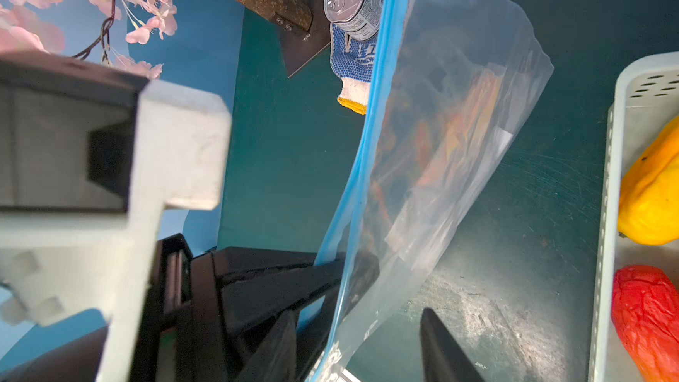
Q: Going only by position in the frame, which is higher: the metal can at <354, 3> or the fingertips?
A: In the frame, the metal can at <354, 3> appears higher than the fingertips.
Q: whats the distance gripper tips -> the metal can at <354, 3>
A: The separation between the fingertips and the metal can at <354, 3> measures 385 millimetres.
